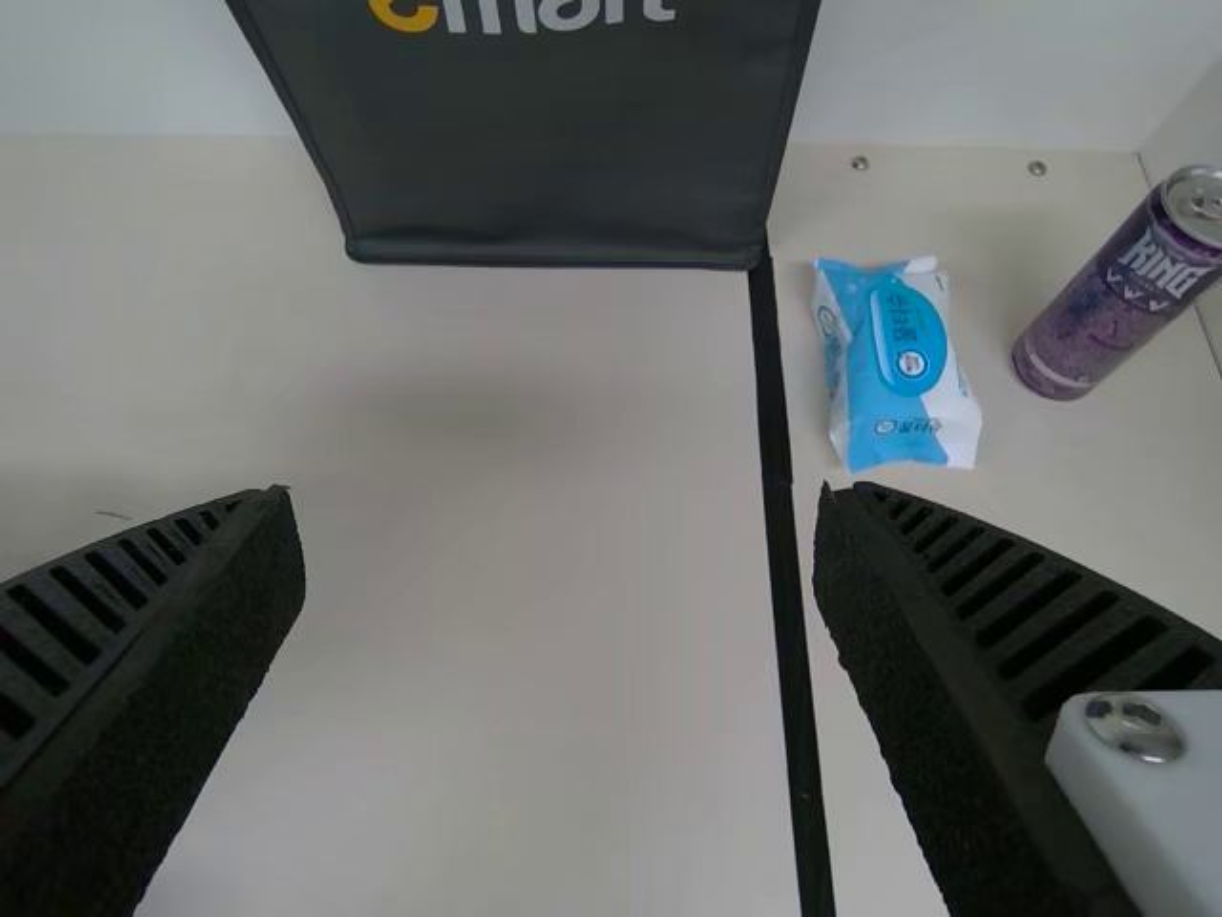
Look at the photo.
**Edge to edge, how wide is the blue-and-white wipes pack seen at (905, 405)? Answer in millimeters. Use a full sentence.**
The blue-and-white wipes pack seen at (905, 405) is approximately 73mm in width.

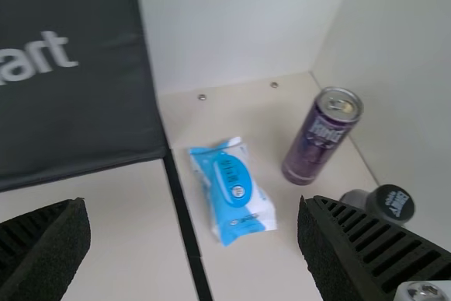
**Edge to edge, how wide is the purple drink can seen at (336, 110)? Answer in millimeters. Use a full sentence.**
The purple drink can seen at (336, 110) is approximately 48mm in width.

